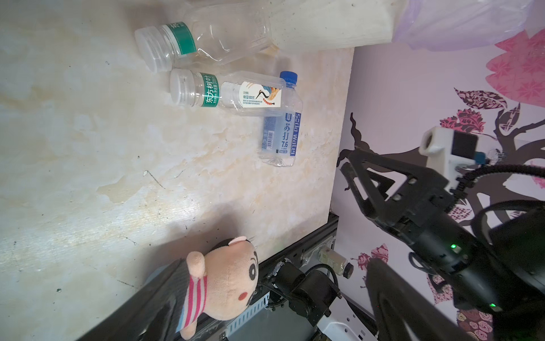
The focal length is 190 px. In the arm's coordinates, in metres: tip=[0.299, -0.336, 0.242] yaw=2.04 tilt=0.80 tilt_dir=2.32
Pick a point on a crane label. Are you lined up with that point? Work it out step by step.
Crane label: pixel (261, 95)
Spot straight below the gripper: (149, 169)
Error right in the image ~ 0.140 m
Error up in the image ~ 0.089 m
Image right, in the arm's axes = (cos(yaw), sin(yaw)) = (cos(2.04), sin(2.04)) = (-0.452, 0.892)
Image up, in the arm's axes = (-sin(yaw), cos(yaw)) = (-0.892, -0.452)
Move = error right * image right + error up * image up = 0.140 * (-0.452, 0.892) + 0.089 * (-0.892, -0.452) = (-0.143, 0.085) m
New position = tip + move = (0.299, -0.336) + (-0.143, 0.085) = (0.156, -0.251) m
Length of the move = sqrt((-0.143)**2 + 0.085**2) = 0.166 m
Lined up (within 0.02 m)? 0.166 >= 0.02, so no
